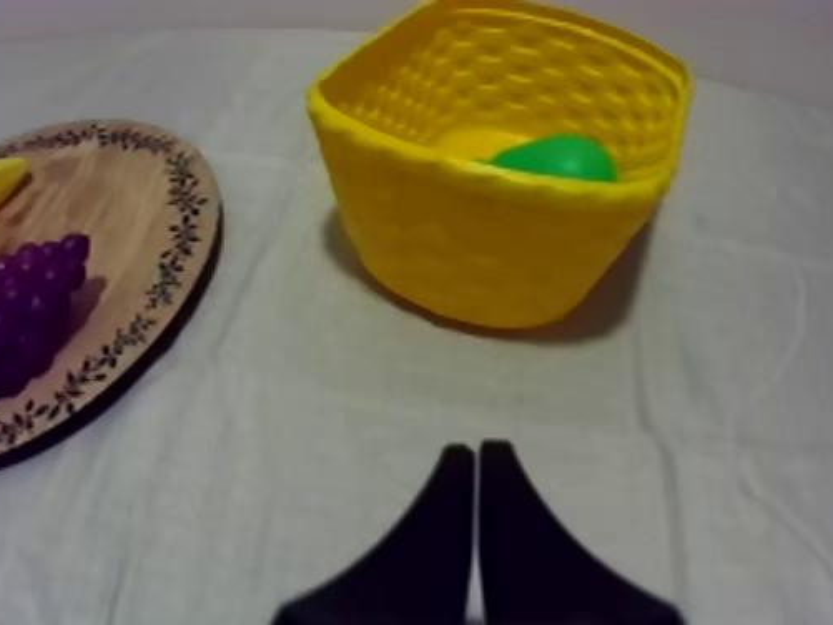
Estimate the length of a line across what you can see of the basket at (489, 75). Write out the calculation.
True span ≈ 16.2 cm
Edge pixels: (311, 115), (658, 202)
Apparent span = √((658 − 311)² + (202 − 115)²) = 358 px
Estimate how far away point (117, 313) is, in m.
0.302
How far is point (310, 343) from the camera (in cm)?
32.4
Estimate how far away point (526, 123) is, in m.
0.468
